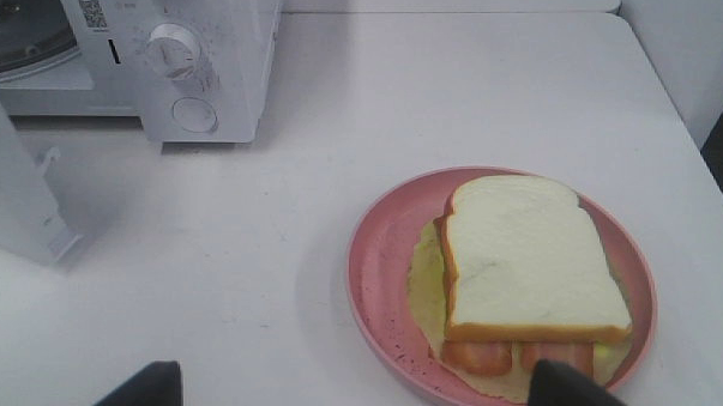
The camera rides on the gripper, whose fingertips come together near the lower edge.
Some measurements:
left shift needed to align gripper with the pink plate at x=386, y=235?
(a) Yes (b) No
(b)

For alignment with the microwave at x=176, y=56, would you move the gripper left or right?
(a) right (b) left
(b)

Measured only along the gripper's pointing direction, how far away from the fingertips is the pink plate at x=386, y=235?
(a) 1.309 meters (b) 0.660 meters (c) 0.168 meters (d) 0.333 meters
(d)

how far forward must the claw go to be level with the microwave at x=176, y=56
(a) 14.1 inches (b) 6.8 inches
(a)

